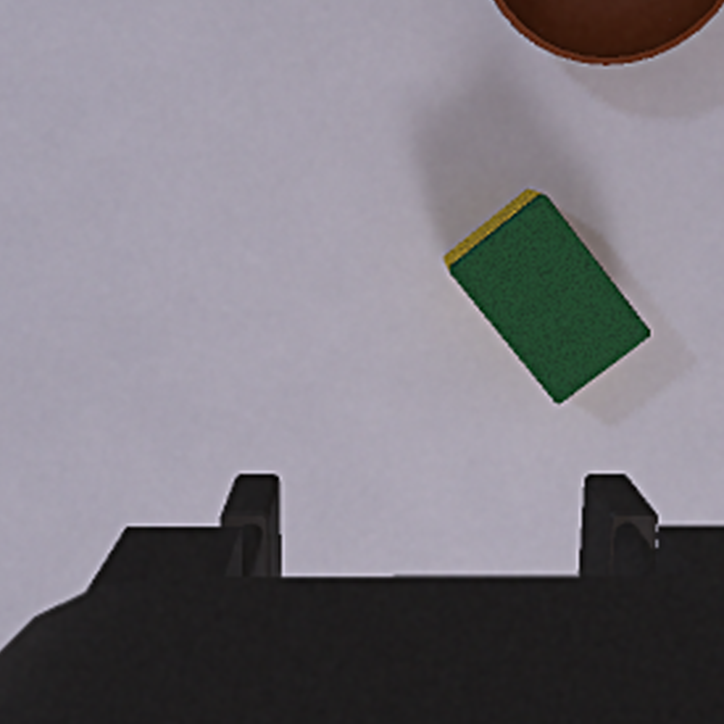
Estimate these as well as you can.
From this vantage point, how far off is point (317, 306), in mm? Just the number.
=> 443
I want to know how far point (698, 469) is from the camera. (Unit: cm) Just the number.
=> 46.5
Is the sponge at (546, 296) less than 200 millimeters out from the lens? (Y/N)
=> N
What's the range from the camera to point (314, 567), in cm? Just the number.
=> 48.3
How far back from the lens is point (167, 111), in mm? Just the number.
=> 418
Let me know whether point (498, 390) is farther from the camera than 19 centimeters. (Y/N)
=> Y
